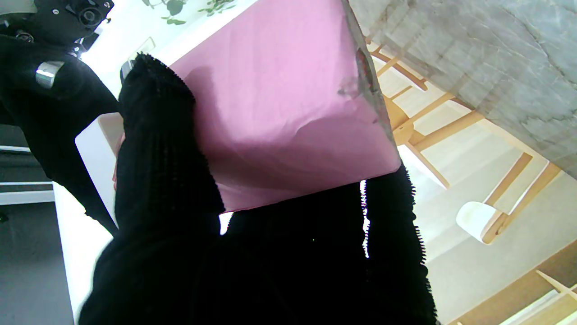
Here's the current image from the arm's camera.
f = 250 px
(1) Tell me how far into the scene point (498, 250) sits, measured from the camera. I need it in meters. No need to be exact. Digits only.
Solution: 0.31
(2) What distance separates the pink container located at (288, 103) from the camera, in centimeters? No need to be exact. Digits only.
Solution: 7
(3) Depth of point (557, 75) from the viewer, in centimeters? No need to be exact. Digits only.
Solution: 20
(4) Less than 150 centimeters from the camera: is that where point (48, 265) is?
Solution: No.
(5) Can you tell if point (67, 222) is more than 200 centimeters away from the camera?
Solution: No.
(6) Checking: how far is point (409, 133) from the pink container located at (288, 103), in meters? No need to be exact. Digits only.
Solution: 0.40
